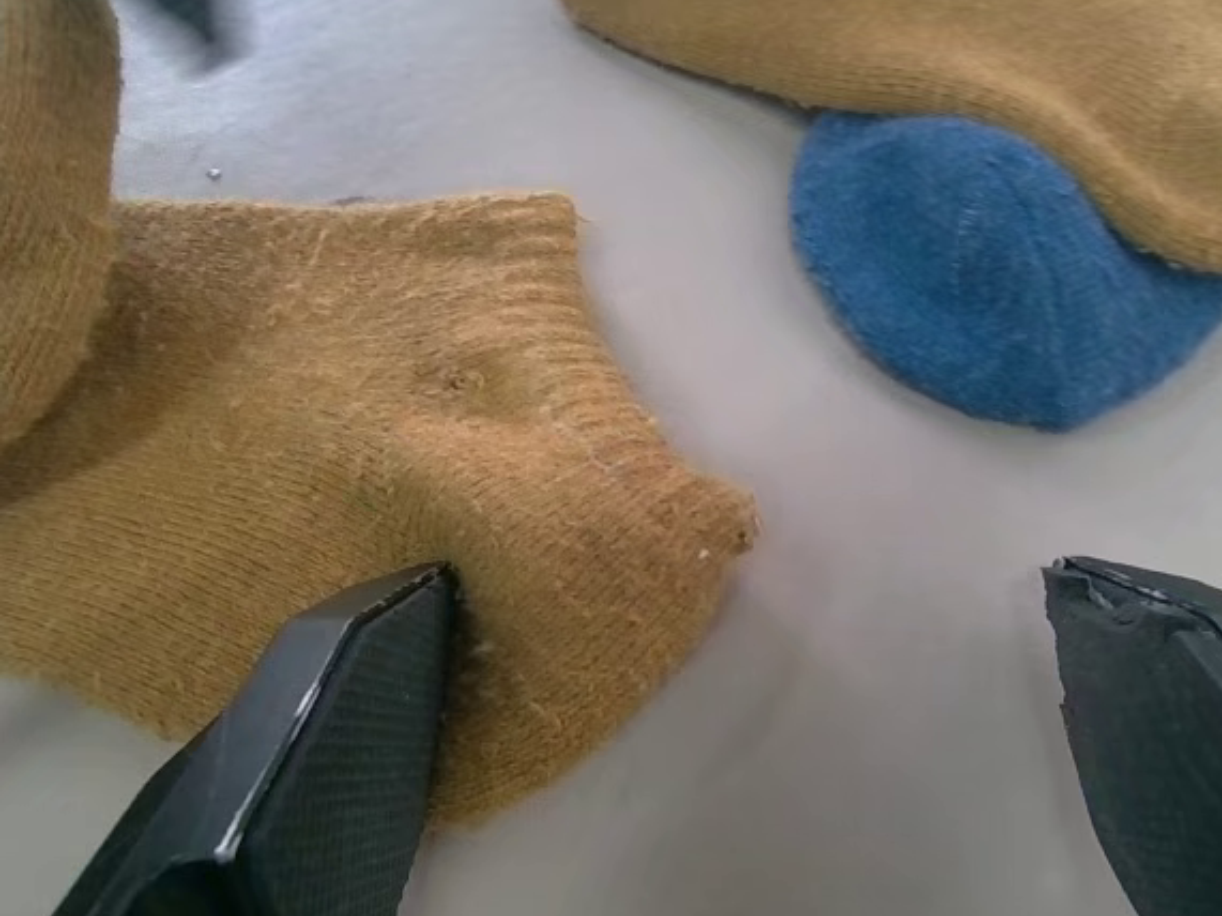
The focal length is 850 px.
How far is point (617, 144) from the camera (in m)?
0.16
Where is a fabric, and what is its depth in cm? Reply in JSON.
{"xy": [326, 397], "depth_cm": 10.8}
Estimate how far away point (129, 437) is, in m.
0.11
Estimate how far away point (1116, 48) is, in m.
0.14
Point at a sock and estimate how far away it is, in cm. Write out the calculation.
Pixel: (957, 251)
Edges: (801, 156), (1154, 383)
Size in pixels = √((1154 − 801)² + (383 − 156)²) = 420 px
Physical size ≈ 6.4 cm
Depth = focal length × physical size ÷ size in pixels = 850 × 6.4 ÷ 420 = 13.0 cm
